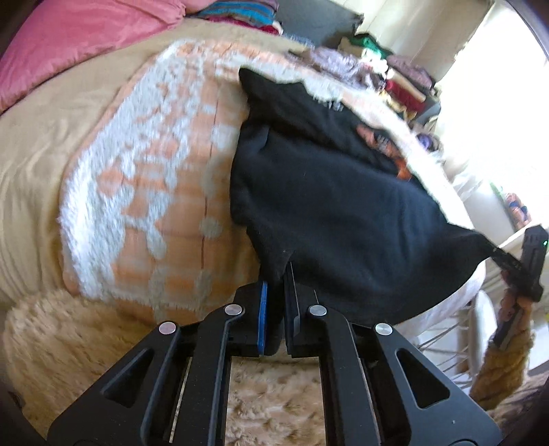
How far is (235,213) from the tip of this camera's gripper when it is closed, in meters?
0.056

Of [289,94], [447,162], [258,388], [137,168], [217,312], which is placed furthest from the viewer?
[447,162]

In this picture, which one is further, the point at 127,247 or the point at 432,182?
the point at 432,182

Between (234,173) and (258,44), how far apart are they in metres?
0.920

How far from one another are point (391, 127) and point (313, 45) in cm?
152.1

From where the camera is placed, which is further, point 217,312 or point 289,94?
point 289,94

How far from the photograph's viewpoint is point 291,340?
2.50 inches

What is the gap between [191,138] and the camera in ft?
0.666

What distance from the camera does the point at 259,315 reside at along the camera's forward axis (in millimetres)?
75

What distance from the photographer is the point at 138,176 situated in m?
0.153

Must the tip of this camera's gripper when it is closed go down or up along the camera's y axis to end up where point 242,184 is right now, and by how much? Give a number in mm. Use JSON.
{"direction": "up", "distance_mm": 62}

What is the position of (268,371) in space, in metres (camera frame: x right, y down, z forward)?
(-0.005, 0.130, 0.146)

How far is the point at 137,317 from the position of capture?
0.393 ft

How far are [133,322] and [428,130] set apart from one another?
2.364 metres

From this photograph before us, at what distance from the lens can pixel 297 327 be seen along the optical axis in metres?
0.069

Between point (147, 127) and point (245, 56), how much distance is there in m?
0.449

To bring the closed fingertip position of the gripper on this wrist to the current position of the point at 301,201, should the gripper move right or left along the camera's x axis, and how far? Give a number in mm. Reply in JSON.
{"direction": "right", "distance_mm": 25}

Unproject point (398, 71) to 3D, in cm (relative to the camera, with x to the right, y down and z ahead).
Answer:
(113.6, -134.6, 132.5)

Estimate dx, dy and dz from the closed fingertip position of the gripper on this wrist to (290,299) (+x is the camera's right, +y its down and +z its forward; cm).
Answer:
(0.7, -0.1, -4.5)

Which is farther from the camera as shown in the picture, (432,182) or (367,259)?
(432,182)

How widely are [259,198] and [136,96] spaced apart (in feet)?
0.797

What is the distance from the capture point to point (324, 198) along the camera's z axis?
203mm

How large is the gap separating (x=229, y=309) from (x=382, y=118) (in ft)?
2.616

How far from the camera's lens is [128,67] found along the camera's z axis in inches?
10.30

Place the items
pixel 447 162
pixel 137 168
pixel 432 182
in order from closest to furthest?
pixel 137 168 < pixel 432 182 < pixel 447 162

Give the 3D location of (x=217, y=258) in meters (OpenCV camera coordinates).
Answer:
(-0.044, 0.031, 0.157)

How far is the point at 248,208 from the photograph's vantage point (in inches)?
6.41
